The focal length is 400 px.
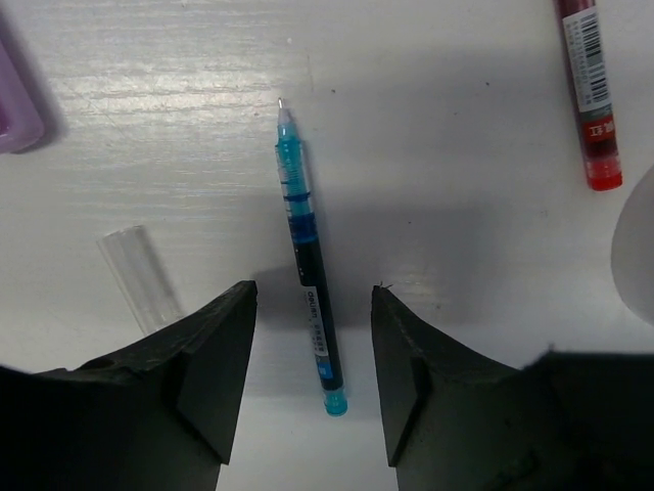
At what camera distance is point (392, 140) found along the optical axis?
13.7 cm

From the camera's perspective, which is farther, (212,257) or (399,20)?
(212,257)

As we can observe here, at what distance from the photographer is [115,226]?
0.475 feet

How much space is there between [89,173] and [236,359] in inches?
3.28

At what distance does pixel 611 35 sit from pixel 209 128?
0.134 m

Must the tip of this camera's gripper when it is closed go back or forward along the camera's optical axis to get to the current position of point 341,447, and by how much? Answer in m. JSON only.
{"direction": "forward", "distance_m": 0.029}

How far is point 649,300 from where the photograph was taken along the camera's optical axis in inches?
5.51

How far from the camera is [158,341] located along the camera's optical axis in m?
0.090

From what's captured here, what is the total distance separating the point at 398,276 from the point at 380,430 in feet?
0.239

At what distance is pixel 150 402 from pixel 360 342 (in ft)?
0.349

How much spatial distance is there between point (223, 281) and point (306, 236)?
3.8 cm

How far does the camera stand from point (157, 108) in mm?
133

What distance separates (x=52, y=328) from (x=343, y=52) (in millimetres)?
151

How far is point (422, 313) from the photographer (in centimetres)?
15.8

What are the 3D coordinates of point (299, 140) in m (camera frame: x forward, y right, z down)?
(0.136, -0.009, -0.037)

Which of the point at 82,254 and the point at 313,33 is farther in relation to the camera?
the point at 82,254

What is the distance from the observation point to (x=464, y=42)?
12.8 centimetres

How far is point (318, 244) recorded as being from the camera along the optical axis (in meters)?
0.144

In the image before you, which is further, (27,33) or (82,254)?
(82,254)

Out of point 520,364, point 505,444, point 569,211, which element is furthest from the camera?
point 520,364

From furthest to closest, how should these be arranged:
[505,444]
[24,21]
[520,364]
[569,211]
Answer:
1. [520,364]
2. [569,211]
3. [24,21]
4. [505,444]

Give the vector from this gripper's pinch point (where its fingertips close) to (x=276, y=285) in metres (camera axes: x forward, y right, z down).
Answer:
(0.004, -0.013, -0.003)

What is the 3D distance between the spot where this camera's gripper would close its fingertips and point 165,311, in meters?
0.058

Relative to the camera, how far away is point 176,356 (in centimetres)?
8.1

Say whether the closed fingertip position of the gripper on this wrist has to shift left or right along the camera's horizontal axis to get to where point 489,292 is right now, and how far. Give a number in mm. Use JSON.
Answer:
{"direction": "right", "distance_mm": 69}

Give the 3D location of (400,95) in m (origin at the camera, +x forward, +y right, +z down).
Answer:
(0.133, 0.024, -0.051)

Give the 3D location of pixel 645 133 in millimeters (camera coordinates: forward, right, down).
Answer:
(138, 110, -40)
